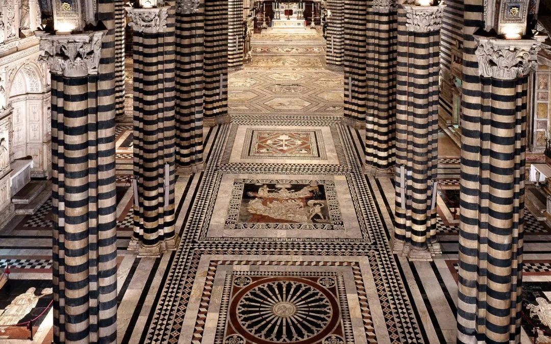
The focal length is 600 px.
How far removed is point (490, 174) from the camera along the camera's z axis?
672 centimetres

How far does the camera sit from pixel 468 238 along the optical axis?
714cm

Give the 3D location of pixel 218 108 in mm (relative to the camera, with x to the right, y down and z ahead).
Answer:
(-1904, -2099, 20016)

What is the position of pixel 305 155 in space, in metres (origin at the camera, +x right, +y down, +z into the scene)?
(0.85, -0.48, 17.28)

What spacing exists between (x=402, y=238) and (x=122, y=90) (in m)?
12.1

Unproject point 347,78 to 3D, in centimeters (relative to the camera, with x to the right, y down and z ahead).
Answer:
(234, -306, 1967)

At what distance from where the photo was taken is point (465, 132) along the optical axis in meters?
7.14

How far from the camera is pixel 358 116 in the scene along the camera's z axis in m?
19.6

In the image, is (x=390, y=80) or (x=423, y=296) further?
(x=390, y=80)

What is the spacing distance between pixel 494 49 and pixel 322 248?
607 cm

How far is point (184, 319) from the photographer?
918cm

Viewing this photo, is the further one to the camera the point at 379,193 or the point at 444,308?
the point at 379,193

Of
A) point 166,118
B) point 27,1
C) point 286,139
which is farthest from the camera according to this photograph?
point 286,139

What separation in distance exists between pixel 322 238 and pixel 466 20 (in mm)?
5991

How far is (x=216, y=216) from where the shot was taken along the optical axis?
13031 mm

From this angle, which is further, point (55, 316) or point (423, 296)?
point (423, 296)

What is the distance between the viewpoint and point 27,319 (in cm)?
909

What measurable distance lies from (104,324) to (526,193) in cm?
1028

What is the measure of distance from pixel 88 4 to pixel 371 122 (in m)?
9.90

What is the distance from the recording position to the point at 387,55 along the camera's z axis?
14086 millimetres

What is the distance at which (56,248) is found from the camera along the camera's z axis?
714 centimetres

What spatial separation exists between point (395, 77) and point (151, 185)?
645 centimetres

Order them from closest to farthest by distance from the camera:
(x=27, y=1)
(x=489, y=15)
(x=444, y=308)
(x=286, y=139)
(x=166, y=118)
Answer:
(x=489, y=15)
(x=444, y=308)
(x=166, y=118)
(x=27, y=1)
(x=286, y=139)
